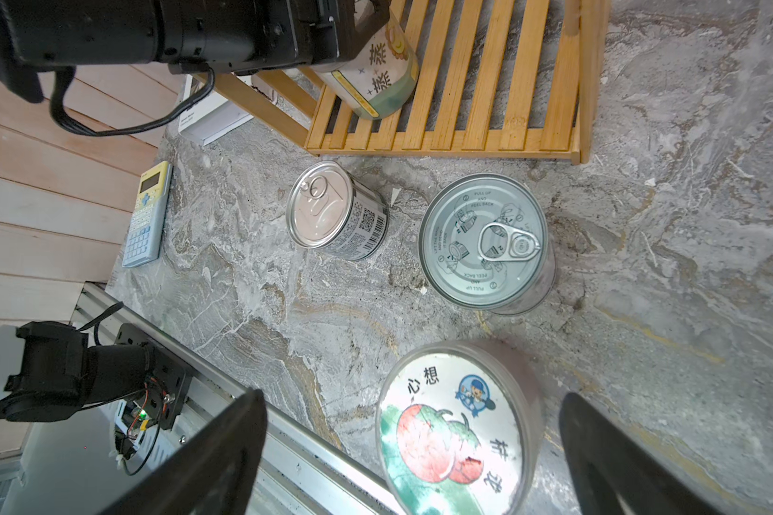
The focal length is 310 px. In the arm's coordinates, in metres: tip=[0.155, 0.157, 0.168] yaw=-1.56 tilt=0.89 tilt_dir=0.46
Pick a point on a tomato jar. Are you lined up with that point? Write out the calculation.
Tomato jar: at (450, 432)
Spot straight below the gripper: (482, 381)
Gap right in the picture ~ -0.018 m
Gap up in the picture ~ -0.024 m
Picture right, in the arm's axes = (cos(yaw), sin(yaw)) = (cos(-1.56), sin(-1.56)) = (0.011, -1.000)
Picture up, in the arm's axes = (-sin(yaw), cos(yaw)) = (1.000, 0.011)
Move = gap right * picture right + gap up * picture up = -0.018 * (0.011, -1.000) + (-0.024) * (1.000, 0.011) = (-0.024, 0.018) m
Target = tip + move = (0.155, 0.157) + (-0.024, 0.018) = (0.131, 0.175) m
Distance to move = sqrt((-0.024)**2 + 0.018**2) = 0.030 m
Lined up (within 0.02 m)? 0.030 >= 0.02, so no
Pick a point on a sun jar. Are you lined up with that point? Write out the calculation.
Sun jar: at (376, 77)
Spot straight below the gripper: (482, 381)
Gap right in the picture ~ -0.086 m
Gap up in the picture ~ 0.220 m
Picture right, in the arm's axes = (cos(yaw), sin(yaw)) = (cos(-1.56), sin(-1.56)) = (0.011, -1.000)
Picture up, in the arm's axes = (-sin(yaw), cos(yaw)) = (1.000, 0.011)
Move = gap right * picture right + gap up * picture up = -0.086 * (0.011, -1.000) + 0.220 * (1.000, 0.011) = (0.219, 0.088) m
Target = tip + move = (0.155, 0.157) + (0.219, 0.088) = (0.374, 0.245) m
Distance to move = sqrt(0.219**2 + 0.088**2) = 0.236 m
Lined up (within 0.02 m)? 0.236 >= 0.02, so no
